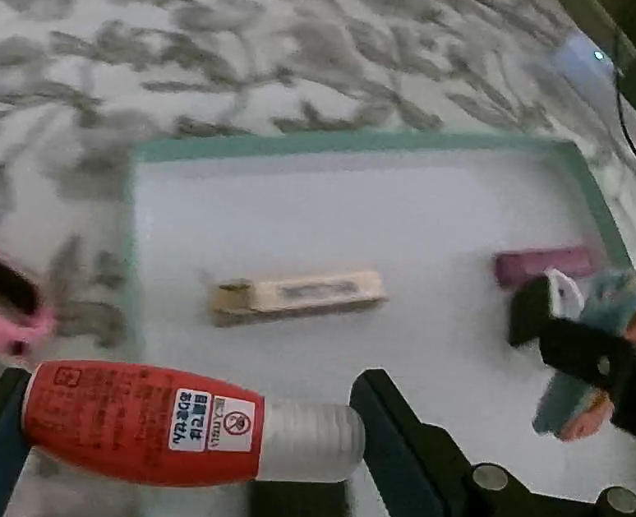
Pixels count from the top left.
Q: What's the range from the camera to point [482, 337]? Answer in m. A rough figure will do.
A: The camera is separated from point [482, 337] by 0.26 metres.
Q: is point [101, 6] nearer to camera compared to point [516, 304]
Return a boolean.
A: false
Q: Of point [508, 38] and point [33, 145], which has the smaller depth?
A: Comparing how far point [508, 38] and point [33, 145] are from the camera, the nearer is point [33, 145].
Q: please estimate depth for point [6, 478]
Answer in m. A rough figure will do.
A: From the viewpoint of this photo, point [6, 478] is 0.08 metres away.
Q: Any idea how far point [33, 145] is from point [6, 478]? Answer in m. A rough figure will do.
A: The direct distance between point [33, 145] and point [6, 478] works out to 0.23 metres.
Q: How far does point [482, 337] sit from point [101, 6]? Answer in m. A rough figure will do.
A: The straight-line distance between point [101, 6] and point [482, 337] is 0.35 metres.
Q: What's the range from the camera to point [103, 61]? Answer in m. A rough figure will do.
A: Point [103, 61] has a depth from the camera of 0.29 metres.
